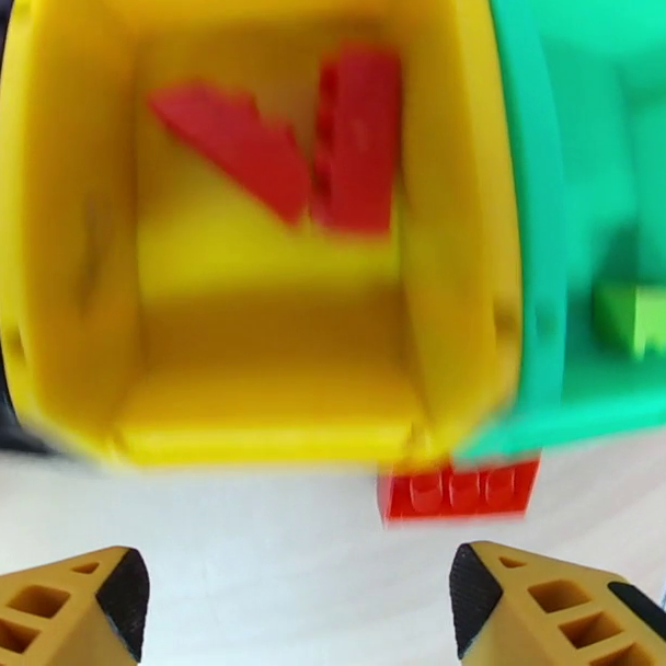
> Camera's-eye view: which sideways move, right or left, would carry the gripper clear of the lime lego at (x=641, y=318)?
left
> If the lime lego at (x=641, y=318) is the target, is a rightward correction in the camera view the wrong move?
no
